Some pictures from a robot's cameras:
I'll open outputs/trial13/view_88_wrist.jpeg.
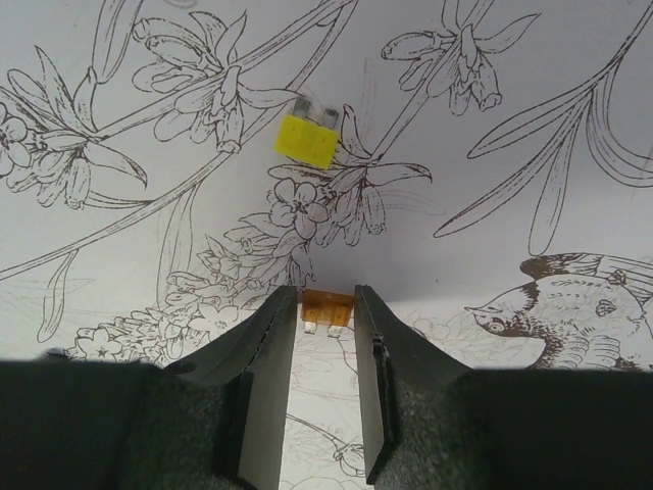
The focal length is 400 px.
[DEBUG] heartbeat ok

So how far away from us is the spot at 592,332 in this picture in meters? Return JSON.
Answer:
{"estimate_m": 0.158}
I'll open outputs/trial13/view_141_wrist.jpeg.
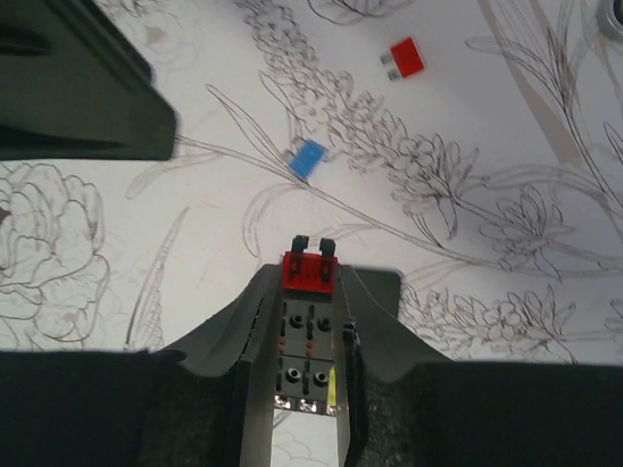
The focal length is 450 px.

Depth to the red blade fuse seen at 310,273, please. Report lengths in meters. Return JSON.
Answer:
{"estimate_m": 0.149}
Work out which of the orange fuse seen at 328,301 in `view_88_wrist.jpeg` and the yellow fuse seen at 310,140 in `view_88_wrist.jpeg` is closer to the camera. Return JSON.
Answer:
{"estimate": "yellow fuse"}
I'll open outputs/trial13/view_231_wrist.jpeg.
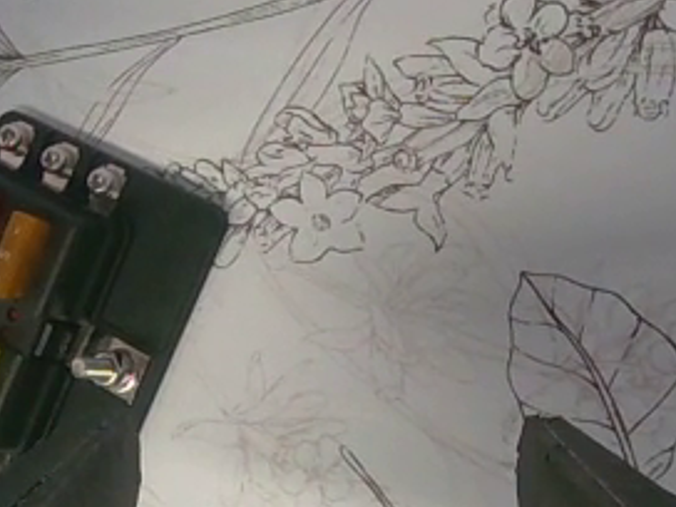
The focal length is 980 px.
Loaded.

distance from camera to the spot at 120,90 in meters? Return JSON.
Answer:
{"estimate_m": 0.239}
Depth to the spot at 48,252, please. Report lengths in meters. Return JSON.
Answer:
{"estimate_m": 0.212}
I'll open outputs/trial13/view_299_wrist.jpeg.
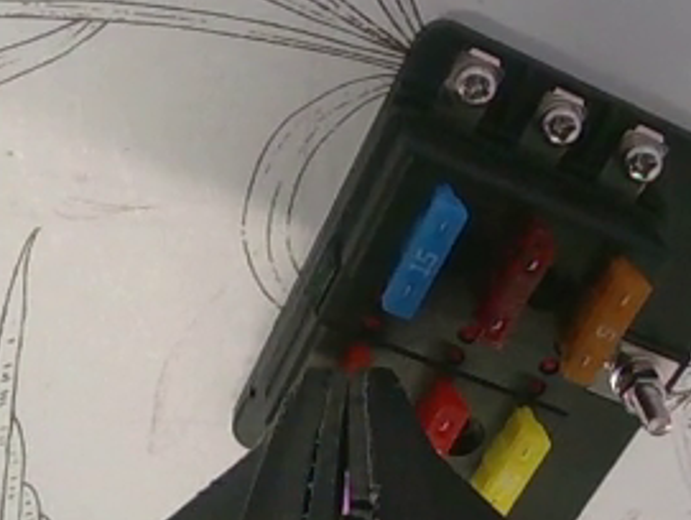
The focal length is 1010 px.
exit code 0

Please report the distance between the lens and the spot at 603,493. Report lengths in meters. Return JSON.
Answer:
{"estimate_m": 0.200}
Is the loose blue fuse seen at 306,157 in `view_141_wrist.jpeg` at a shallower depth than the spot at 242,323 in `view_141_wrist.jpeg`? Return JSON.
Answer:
{"estimate": false}
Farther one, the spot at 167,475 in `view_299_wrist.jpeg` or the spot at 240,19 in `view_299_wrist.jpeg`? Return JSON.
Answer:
{"estimate": "spot at 167,475 in `view_299_wrist.jpeg`"}
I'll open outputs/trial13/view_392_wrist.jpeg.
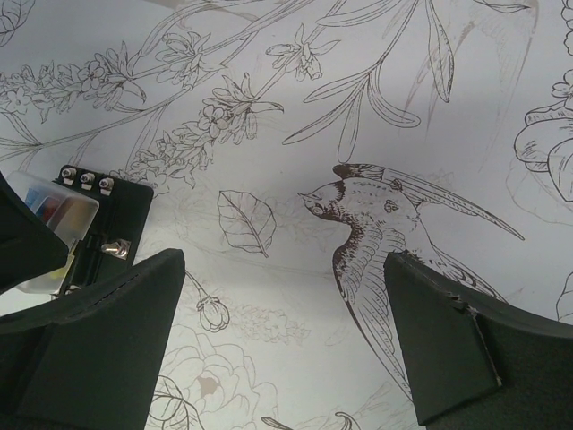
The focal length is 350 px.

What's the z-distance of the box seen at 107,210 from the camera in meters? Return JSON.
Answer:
{"estimate_m": 0.228}
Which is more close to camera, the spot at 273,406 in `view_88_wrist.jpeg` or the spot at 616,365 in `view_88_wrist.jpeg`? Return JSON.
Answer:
{"estimate": "spot at 273,406 in `view_88_wrist.jpeg`"}
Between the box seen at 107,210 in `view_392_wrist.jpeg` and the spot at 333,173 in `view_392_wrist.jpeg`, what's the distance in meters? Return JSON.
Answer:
{"estimate_m": 0.148}
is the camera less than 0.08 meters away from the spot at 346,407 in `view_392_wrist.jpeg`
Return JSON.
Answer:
{"estimate": false}
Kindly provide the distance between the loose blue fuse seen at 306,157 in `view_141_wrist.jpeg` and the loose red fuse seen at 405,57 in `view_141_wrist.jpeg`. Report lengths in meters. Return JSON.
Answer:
{"estimate_m": 0.075}
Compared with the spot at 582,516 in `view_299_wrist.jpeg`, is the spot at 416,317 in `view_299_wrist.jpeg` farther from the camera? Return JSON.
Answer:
{"estimate": false}
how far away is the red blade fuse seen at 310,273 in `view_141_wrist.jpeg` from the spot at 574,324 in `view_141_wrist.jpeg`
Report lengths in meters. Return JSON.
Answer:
{"estimate_m": 0.169}
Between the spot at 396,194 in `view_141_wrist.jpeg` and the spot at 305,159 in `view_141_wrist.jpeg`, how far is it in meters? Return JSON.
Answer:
{"estimate_m": 0.054}
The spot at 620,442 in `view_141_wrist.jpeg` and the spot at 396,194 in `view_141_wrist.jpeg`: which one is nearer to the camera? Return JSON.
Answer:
{"estimate": "spot at 620,442 in `view_141_wrist.jpeg`"}
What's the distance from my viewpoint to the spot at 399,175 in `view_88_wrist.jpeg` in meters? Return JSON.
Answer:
{"estimate_m": 0.136}
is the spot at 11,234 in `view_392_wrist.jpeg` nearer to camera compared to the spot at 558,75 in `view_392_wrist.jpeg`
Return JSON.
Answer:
{"estimate": true}
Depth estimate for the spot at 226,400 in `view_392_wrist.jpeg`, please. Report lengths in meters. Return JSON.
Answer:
{"estimate_m": 0.206}
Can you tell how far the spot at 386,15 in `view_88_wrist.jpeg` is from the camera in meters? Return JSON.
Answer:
{"estimate_m": 0.119}
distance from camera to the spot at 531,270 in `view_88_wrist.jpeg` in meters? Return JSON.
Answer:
{"estimate_m": 0.148}
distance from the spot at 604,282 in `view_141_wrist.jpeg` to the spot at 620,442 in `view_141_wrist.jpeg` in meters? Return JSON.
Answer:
{"estimate_m": 0.241}
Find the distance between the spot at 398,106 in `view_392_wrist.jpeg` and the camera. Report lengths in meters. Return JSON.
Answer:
{"estimate_m": 0.208}
